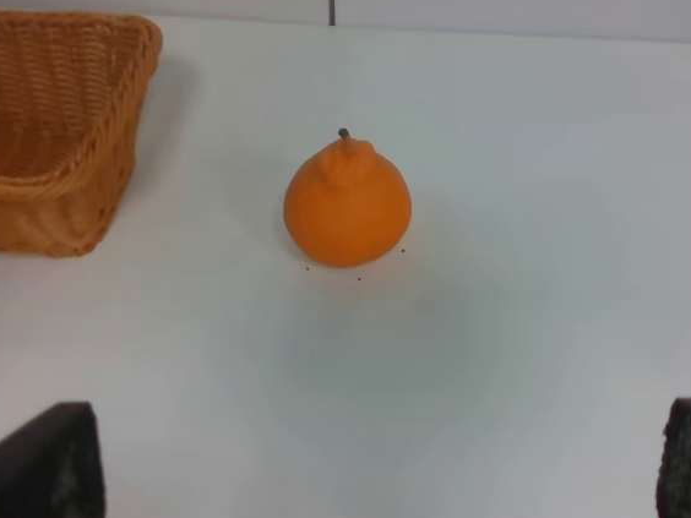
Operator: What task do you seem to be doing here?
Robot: Probably picking up the round fruit-like object, perhaps to put it in the basket
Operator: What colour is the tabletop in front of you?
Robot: White
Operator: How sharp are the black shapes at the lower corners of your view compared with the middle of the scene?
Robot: The dark shapes at the lower corners look blurrier than the middle of the scene, which is fairly clear.
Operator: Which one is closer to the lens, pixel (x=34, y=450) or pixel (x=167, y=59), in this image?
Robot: pixel (x=34, y=450)
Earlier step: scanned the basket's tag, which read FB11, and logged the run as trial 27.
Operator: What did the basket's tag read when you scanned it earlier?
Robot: FB11
